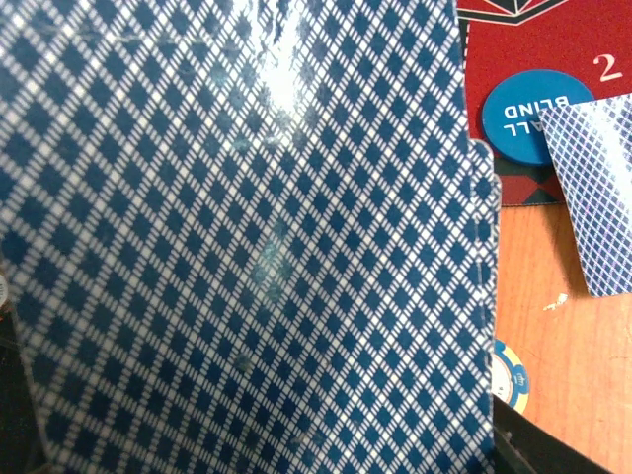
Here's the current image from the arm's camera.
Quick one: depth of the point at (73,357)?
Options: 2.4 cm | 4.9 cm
4.9 cm
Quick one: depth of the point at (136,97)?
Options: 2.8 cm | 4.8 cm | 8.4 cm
4.8 cm
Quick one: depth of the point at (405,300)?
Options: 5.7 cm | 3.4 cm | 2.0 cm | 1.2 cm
5.7 cm
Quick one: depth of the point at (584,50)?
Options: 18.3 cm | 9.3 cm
18.3 cm
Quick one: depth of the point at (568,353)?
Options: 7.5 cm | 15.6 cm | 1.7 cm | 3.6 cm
15.6 cm
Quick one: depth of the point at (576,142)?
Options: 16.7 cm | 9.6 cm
16.7 cm
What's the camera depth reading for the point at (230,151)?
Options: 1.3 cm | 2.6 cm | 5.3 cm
5.3 cm
